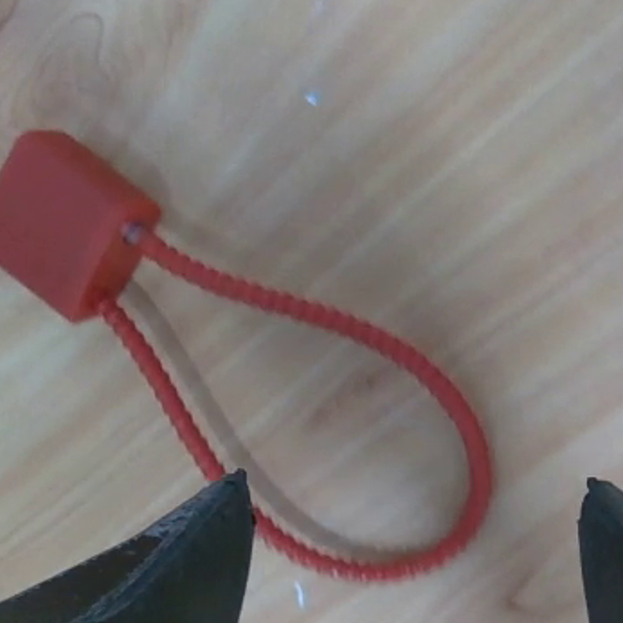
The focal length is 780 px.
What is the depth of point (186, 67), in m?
0.179
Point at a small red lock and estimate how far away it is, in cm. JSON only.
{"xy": [67, 206], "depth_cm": 17.3}
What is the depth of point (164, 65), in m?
0.180
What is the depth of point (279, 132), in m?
0.179
